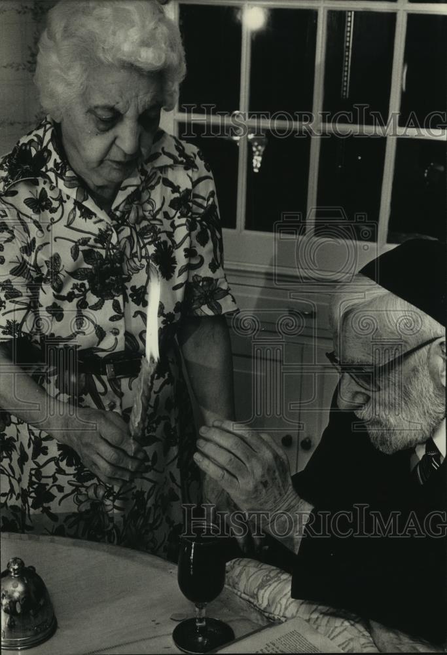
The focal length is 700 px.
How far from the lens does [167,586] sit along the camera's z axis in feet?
4.78

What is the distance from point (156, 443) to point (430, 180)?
31.1 inches

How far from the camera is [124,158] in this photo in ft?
4.56

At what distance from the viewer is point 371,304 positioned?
54.3 inches

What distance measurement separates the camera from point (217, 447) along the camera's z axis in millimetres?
1479

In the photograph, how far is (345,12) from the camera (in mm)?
1338

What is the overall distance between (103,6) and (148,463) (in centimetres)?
92

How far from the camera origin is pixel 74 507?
5.11ft

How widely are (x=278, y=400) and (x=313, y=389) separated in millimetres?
77

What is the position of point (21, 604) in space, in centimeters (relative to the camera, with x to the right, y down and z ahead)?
(-37, 51, 129)

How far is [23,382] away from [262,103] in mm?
741

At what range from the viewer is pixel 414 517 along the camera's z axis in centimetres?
141

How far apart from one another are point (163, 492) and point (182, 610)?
0.26m

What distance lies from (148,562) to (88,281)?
0.62 m

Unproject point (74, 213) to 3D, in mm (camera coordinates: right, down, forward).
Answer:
(-298, -227, 1404)

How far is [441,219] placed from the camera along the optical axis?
54.4 inches

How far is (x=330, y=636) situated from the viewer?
4.50 feet

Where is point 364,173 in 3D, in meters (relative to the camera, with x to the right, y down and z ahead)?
(0.28, -0.31, 1.41)
